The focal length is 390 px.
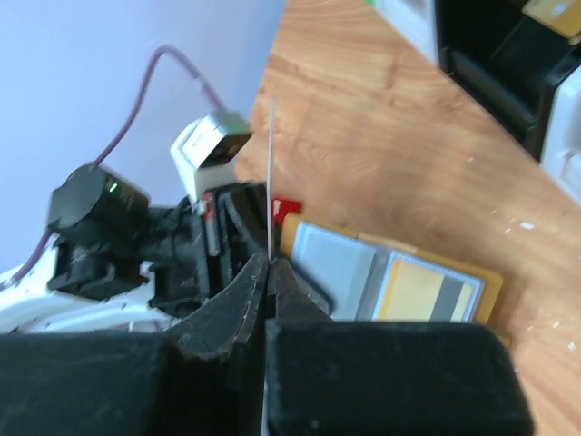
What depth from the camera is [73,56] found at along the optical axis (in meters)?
0.590

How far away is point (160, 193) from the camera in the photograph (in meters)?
0.756

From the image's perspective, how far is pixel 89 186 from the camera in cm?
30.7

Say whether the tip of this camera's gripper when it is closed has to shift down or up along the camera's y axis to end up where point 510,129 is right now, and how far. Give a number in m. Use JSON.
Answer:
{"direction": "up", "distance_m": 0.075}

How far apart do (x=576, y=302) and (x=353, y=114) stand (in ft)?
0.943

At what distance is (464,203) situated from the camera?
1.017ft

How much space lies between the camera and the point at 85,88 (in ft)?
2.025

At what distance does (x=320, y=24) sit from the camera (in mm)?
531

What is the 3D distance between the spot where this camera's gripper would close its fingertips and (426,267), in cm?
14.7

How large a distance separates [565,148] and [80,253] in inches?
15.07

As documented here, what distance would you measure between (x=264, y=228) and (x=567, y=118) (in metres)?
0.211

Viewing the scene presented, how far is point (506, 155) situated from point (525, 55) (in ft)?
0.237

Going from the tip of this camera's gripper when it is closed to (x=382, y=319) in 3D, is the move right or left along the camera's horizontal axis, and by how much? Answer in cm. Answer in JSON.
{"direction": "right", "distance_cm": 7.4}

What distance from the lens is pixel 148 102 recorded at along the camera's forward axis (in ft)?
2.179

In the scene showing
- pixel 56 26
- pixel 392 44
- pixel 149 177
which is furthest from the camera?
pixel 149 177

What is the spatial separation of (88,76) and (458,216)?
1.932 feet

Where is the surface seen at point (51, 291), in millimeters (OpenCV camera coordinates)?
(-236, 72, 378)

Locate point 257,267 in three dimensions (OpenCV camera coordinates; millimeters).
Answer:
(-11, 16, 125)

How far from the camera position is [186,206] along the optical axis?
346mm

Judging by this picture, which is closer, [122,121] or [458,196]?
[458,196]

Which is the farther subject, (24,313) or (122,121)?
(122,121)

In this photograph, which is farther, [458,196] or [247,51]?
[247,51]

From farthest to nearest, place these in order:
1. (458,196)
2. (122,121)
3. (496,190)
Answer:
(122,121) → (458,196) → (496,190)

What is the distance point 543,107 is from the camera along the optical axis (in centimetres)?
20.5

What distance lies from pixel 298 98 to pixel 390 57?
0.180 m

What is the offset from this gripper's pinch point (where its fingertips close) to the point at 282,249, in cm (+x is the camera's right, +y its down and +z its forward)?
(0.2, 0.8, 16.6)

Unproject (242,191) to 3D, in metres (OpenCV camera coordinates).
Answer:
(-0.038, -0.021, 0.311)
